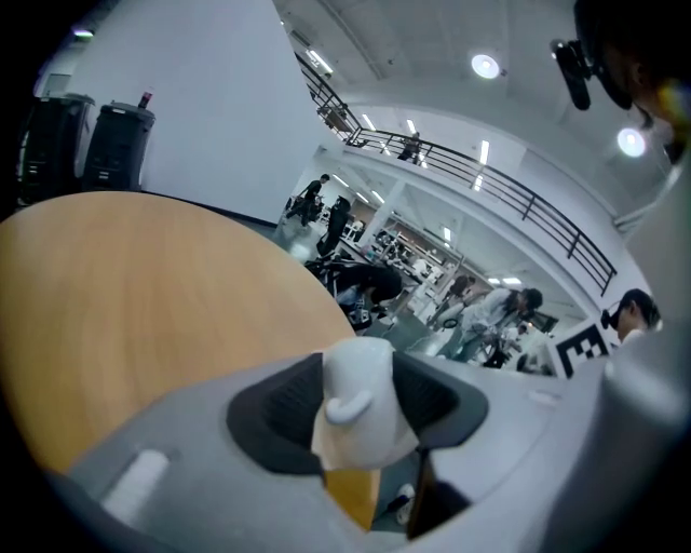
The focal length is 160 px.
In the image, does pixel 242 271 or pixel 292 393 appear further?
pixel 242 271

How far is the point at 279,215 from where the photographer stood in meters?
2.407

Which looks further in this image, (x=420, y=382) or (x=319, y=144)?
(x=319, y=144)

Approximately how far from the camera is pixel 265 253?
1.596 ft

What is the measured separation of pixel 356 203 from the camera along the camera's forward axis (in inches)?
166.24

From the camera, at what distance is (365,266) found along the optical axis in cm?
92.1

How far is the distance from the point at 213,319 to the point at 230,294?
0.072m

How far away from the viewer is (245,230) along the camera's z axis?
539 mm

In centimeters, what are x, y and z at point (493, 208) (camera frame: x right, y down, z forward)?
(233.6, -106.3, 203.2)

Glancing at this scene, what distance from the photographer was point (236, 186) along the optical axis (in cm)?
167.0

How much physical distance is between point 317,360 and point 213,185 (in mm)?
2363

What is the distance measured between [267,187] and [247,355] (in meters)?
2.438

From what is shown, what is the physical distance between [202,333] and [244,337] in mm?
65

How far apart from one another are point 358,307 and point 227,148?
7.198 feet

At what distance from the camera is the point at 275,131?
61.10 inches

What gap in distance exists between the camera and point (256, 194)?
193.4cm

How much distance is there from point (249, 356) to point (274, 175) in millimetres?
2474

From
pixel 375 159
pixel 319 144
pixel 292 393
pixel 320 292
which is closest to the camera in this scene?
pixel 292 393

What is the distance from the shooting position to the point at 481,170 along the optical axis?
2232mm

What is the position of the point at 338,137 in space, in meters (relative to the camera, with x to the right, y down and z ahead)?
(-0.264, -3.144, 3.099)

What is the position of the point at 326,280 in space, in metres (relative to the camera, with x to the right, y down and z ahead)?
(-0.133, 0.034, 0.922)

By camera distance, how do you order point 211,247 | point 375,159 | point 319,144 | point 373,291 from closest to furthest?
point 211,247 → point 373,291 → point 319,144 → point 375,159

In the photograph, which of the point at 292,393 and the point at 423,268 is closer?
the point at 292,393
